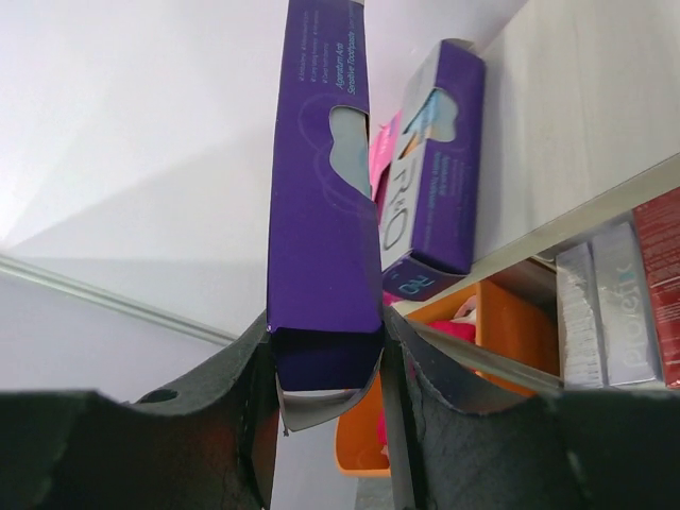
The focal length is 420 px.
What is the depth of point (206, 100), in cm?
44.3
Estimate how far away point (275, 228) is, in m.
0.13
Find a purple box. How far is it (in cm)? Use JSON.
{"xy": [324, 312], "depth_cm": 11.9}
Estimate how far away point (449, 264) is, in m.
0.22
